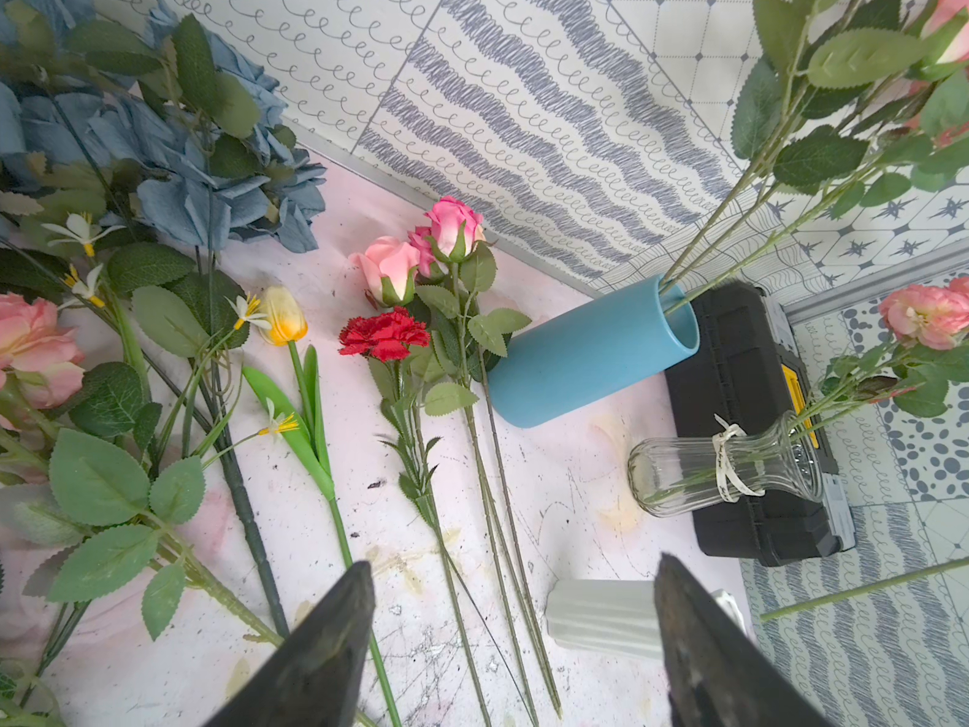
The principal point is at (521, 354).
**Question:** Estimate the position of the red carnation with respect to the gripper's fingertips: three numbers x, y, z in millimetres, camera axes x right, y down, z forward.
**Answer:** (-107, -59, 239)

